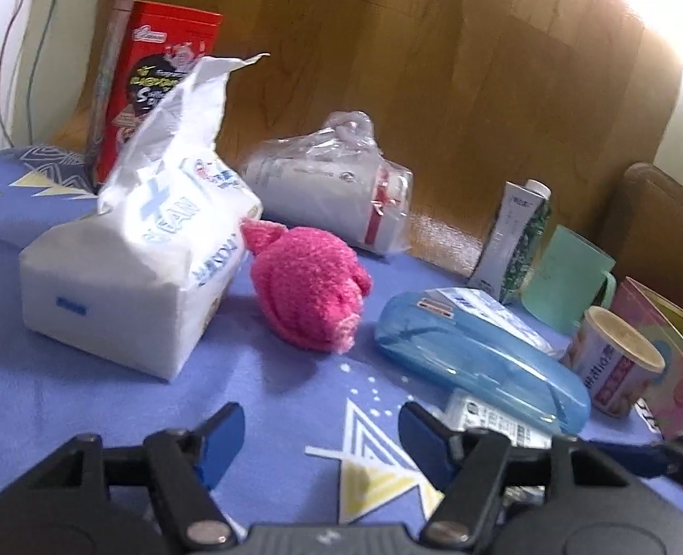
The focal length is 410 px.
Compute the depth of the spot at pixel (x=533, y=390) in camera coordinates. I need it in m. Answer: It's about 0.200m away.
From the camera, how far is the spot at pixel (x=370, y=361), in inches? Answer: It's about 8.6in away.
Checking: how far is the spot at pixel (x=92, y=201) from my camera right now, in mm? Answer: 286mm or so.
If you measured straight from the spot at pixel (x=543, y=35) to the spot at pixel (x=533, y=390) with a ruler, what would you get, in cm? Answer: 39.8cm or so.
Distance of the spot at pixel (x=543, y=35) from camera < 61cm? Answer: yes
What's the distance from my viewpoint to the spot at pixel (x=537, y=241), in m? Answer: Somewhere near 0.368m.
